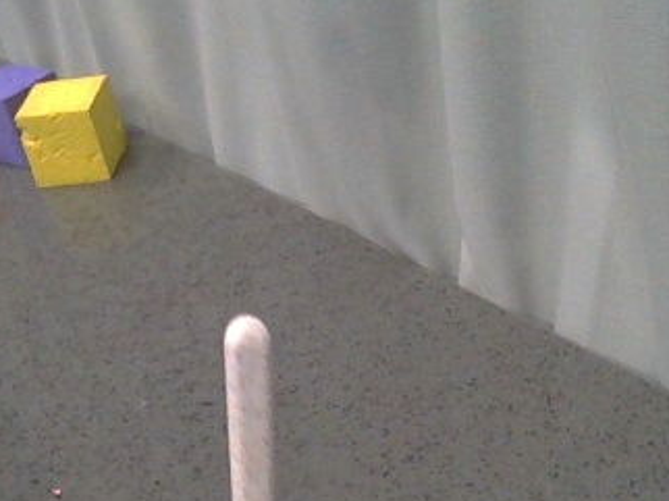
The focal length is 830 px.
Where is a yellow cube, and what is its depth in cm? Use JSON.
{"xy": [69, 121], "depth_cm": 61.2}
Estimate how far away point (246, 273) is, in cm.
52.4
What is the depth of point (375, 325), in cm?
46.8
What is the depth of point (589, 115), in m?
0.36
